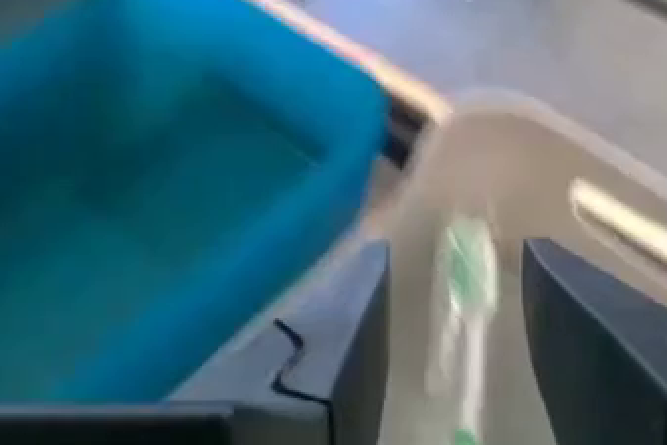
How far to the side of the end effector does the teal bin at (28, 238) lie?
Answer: Left 16 centimetres
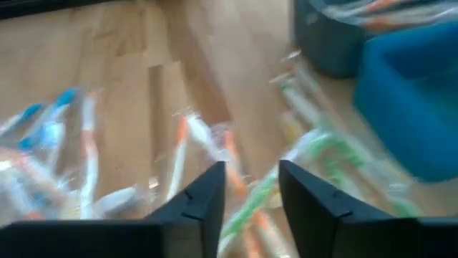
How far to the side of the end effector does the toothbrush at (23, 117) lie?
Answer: Left 24 centimetres
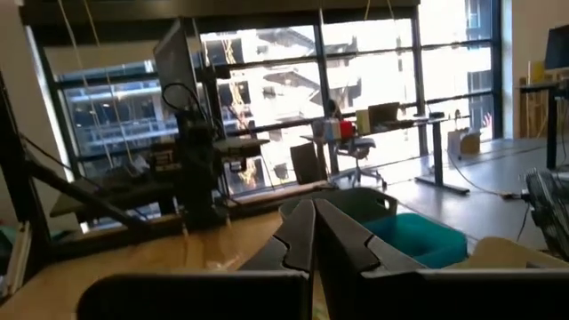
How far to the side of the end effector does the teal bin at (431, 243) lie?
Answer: Right 21 centimetres
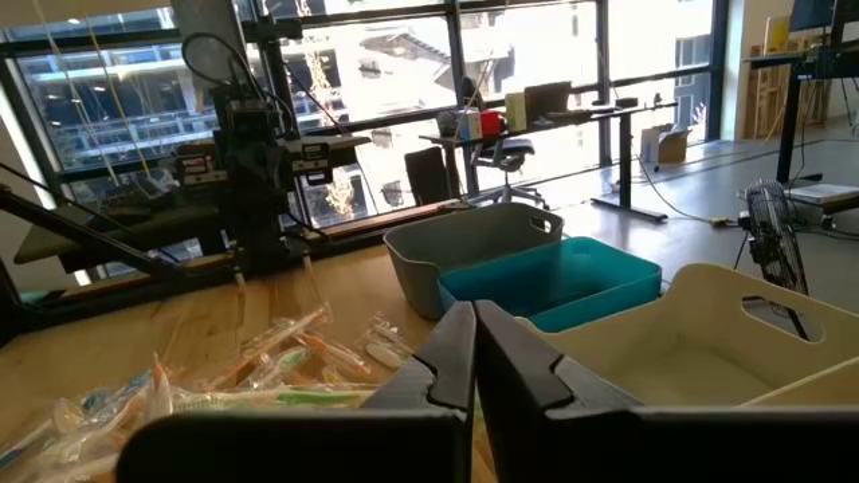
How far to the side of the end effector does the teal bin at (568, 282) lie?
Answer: Right 14 centimetres
